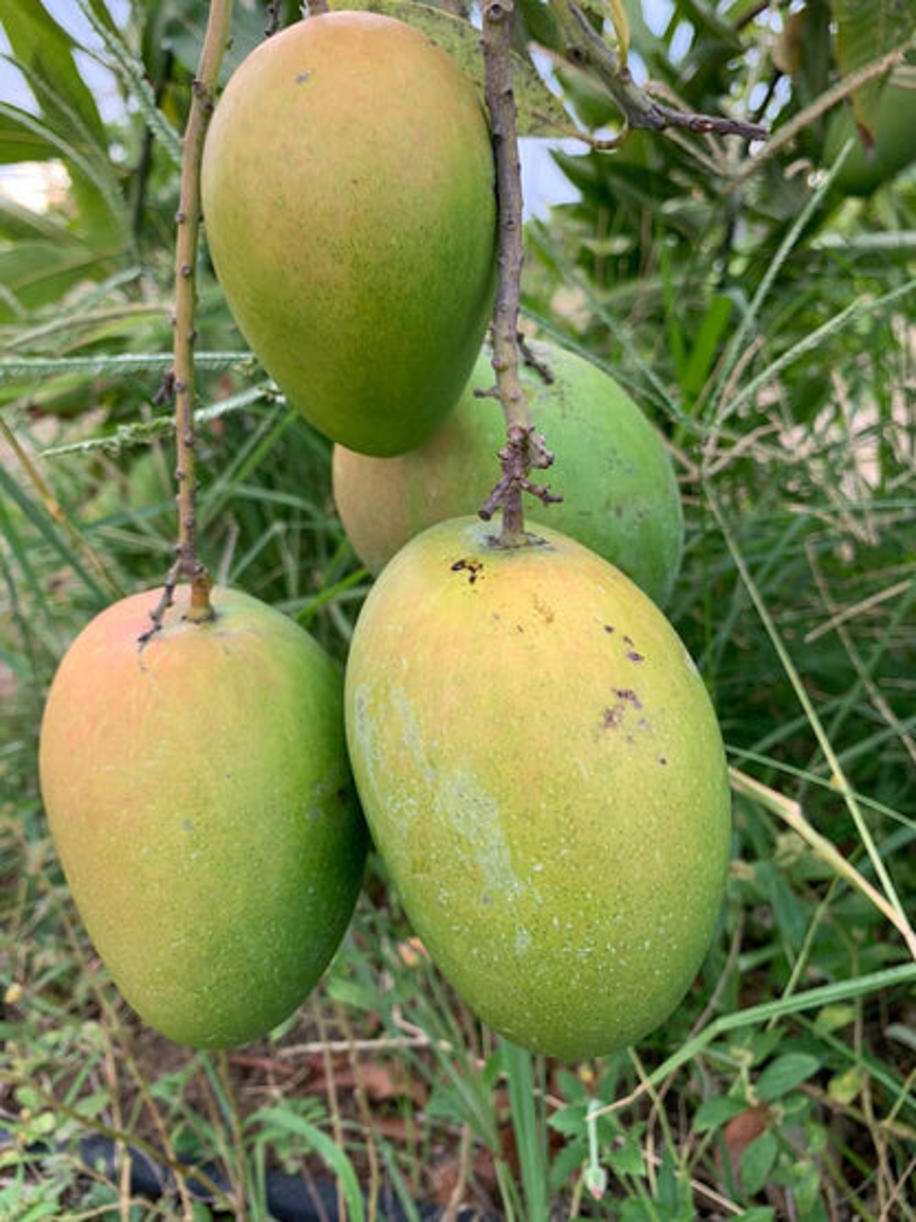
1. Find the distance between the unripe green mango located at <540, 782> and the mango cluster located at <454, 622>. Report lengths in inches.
1.7in
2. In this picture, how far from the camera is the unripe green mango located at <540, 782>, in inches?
15.1in
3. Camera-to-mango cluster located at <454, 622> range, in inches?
15.8in
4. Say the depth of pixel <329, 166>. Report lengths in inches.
15.7in
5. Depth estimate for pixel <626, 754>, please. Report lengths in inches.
15.2in
